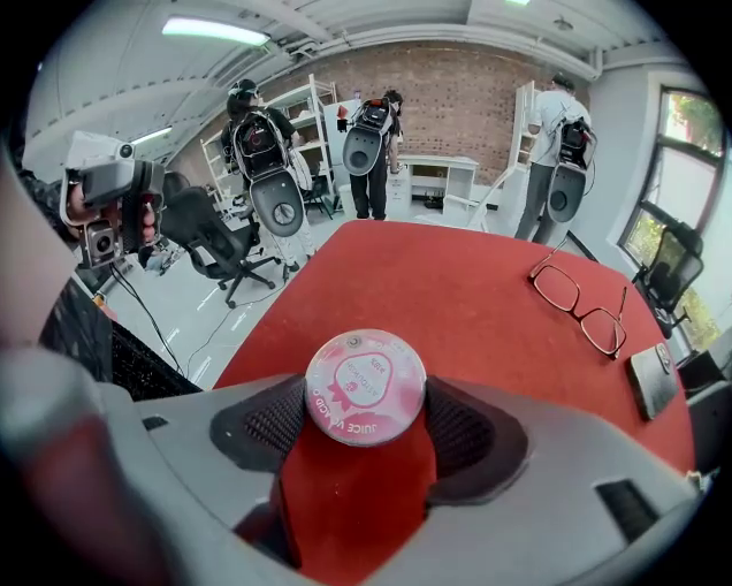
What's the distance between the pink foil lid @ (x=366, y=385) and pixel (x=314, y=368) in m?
Somewhere around 0.030 meters.

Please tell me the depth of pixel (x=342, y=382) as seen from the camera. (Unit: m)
0.079 meters, roughly.

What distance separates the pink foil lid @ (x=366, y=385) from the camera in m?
It's roughly 0.078 meters from the lens.

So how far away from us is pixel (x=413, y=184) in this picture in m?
The depth is 2.420 meters.

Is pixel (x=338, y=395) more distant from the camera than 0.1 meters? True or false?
False

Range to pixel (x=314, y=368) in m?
The camera is 0.088 meters from pixel (x=314, y=368).

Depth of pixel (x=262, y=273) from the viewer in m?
It's 1.599 meters away.

